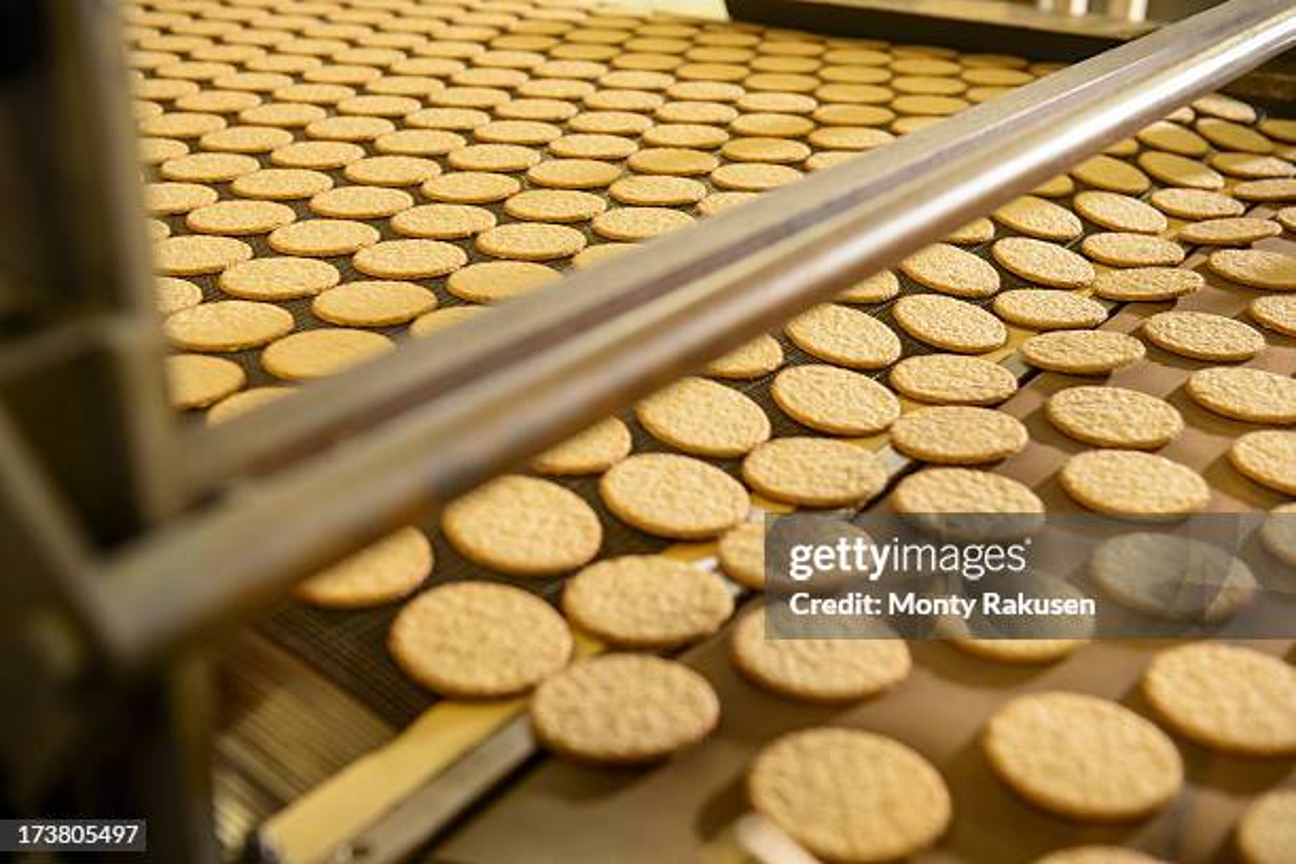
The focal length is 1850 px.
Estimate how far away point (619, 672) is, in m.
0.656
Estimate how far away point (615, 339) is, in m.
0.537
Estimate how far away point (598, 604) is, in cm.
69.1
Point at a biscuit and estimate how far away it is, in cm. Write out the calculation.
Pixel: (1083, 757)
Edges: (985, 731), (1182, 782)
Span in pixels = √((1182 - 985)² + (782 - 731)²) = 203 px
Real span ≈ 6.9 cm
Distance from the camera = focal length · real span / span in pixels = 1850 · 6.9 / 203 = 62.9 cm
